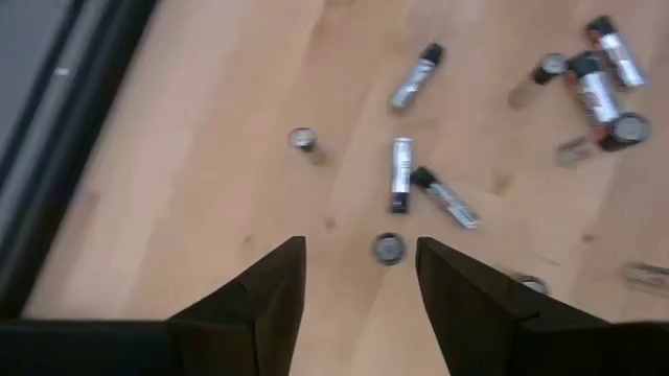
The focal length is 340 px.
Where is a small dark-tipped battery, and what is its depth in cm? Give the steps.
Location: (429, 62)
Endpoints: (394, 110), (439, 46)
Span in the image = √((439 - 394)² + (110 - 46)²) = 78 px
Physical span ≈ 4.5 cm
Depth = focal length × physical span / span in the image = 340 × 4.5 / 78 = 19.6 cm
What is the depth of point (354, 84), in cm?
20.5
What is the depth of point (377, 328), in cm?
18.8
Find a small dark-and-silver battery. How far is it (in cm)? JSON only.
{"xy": [389, 250], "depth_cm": 14.7}
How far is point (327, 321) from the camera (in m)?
0.192
